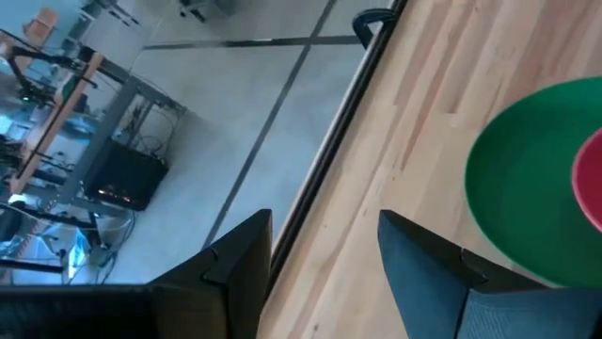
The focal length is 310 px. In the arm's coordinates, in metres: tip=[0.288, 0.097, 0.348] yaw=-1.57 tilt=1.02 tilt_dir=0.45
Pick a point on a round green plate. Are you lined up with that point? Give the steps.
Round green plate: pixel (530, 217)
Spot straight below the gripper: (485, 310)
Error right in the image ~ 0.077 m
Error up in the image ~ 0.100 m
Image right, in the arm's axes = (cos(yaw), sin(yaw)) = (cos(-1.57), sin(-1.57)) = (0.001, -1.000)
Image up, in the arm's axes = (-sin(yaw), cos(yaw)) = (1.000, 0.001)
Move = error right * image right + error up * image up = 0.077 * (0.001, -1.000) + 0.100 * (1.000, 0.001) = (0.100, -0.077) m
Target = tip + move = (0.288, 0.097) + (0.100, -0.077) = (0.388, 0.020) m
Length of the move = sqrt(0.100**2 + (-0.077)**2) = 0.126 m
Lined up (within 0.02 m)? 0.126 >= 0.02, so no
